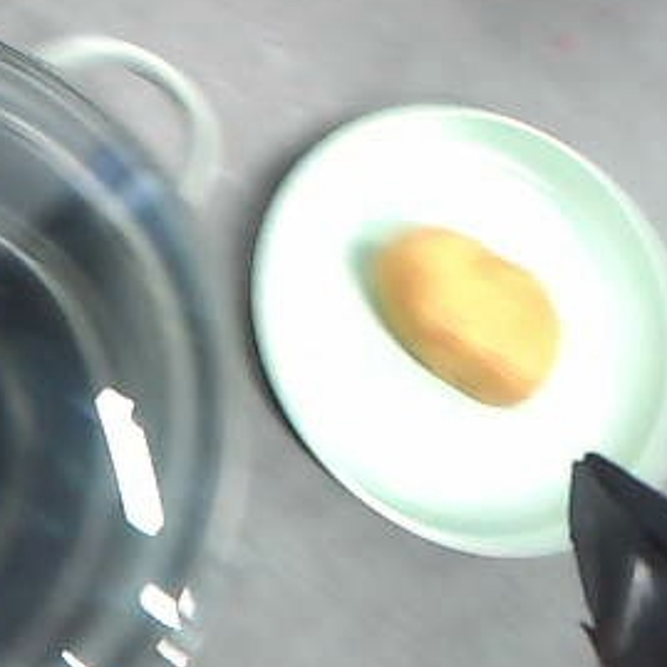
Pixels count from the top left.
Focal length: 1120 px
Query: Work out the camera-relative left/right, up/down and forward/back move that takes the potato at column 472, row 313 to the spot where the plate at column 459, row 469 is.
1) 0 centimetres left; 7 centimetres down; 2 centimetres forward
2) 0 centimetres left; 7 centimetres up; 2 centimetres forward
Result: 1
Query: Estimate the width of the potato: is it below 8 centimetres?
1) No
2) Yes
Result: 2
